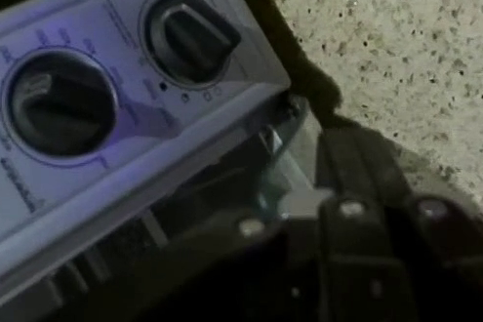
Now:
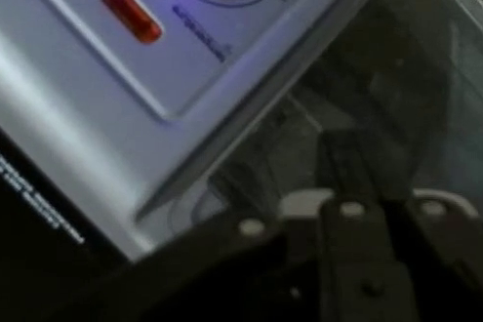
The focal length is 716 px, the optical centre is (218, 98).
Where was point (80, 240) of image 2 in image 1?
out of view
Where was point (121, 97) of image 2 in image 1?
out of view
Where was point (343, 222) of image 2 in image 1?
on the gripper
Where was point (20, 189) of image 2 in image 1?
out of view
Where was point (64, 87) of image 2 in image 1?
out of view
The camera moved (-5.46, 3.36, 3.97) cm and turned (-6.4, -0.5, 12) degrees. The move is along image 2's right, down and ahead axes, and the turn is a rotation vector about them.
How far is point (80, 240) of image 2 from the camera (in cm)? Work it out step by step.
Match in image 1: out of view, so can't triangulate
Estimated depth ≈ 20.6 cm
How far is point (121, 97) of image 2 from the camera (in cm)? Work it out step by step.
Match in image 1: out of view, so can't triangulate
Estimated depth ≈ 19.0 cm
